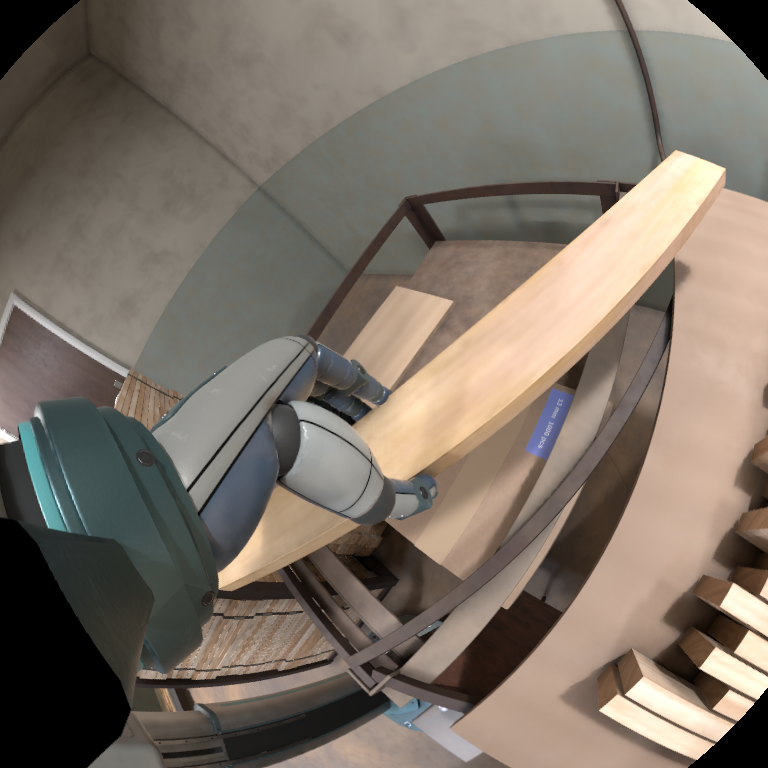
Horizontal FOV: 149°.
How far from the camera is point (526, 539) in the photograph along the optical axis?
0.700 feet

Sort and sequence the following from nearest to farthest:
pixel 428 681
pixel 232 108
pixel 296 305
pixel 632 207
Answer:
1. pixel 632 207
2. pixel 428 681
3. pixel 232 108
4. pixel 296 305

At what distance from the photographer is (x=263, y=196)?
157.9cm

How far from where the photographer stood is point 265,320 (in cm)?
189.4

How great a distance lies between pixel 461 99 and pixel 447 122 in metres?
0.111

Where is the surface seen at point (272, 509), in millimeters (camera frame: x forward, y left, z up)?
(208, 88, -100)

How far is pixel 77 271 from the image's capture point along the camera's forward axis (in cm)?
93.9

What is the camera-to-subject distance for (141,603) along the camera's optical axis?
0.018 metres

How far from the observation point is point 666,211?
113 mm

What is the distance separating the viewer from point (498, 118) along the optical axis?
56.2 centimetres

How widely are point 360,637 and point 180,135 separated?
2.352 metres

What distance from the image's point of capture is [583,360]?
393 millimetres

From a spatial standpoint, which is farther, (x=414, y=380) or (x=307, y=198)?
(x=307, y=198)

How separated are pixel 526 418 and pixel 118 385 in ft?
6.778

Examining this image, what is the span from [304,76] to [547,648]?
58.58 inches

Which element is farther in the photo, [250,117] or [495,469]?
[250,117]

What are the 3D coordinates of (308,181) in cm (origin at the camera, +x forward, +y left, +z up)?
(130.5, 41.0, 110.0)

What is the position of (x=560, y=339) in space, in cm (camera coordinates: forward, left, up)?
(13.7, -9.4, 2.4)

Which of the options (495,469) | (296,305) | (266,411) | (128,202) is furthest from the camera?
(296,305)

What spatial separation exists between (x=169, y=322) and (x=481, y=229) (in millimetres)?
1789

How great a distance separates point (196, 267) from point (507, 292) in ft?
5.795

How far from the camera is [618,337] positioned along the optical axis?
0.250 metres

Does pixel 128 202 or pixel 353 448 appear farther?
pixel 128 202
